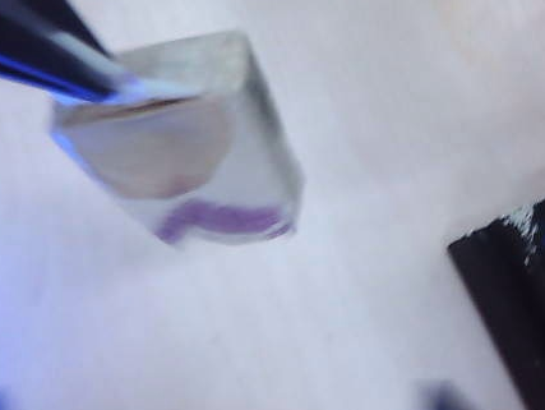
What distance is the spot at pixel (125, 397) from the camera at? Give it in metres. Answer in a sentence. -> Seen from the camera, the spot at pixel (125, 397) lies at a depth of 0.302 metres.
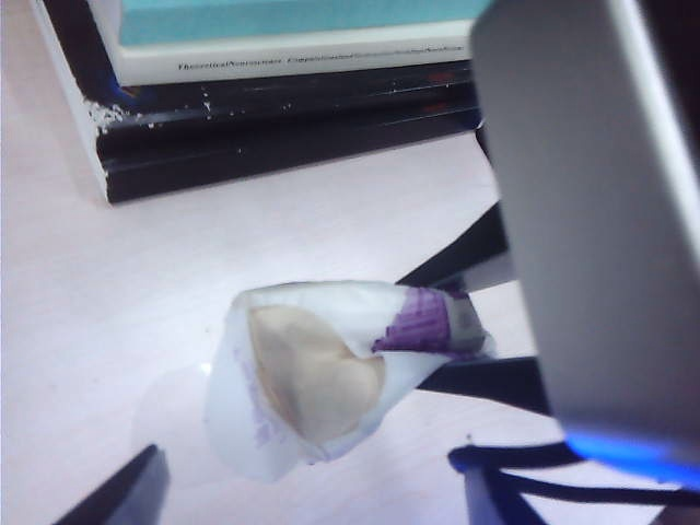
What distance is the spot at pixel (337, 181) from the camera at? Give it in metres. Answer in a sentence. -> Seen from the camera, the spot at pixel (337, 181) lies at a depth of 0.339 metres.
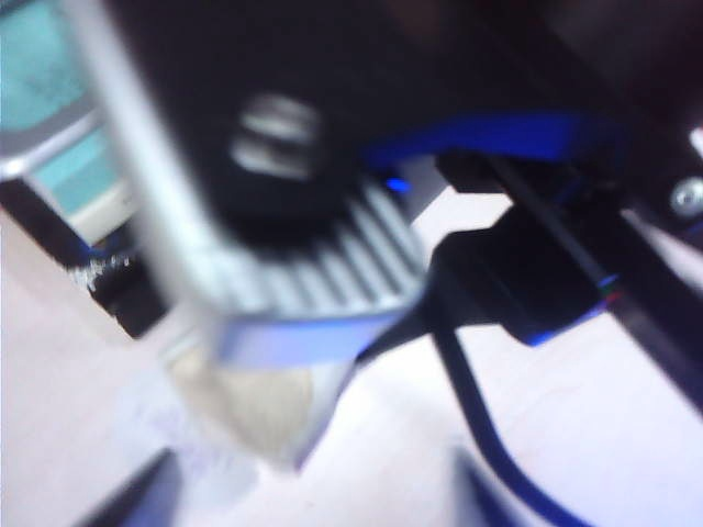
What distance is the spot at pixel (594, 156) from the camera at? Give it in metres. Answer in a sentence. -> Seen from the camera, the spot at pixel (594, 156) lies at a depth of 0.089 metres.
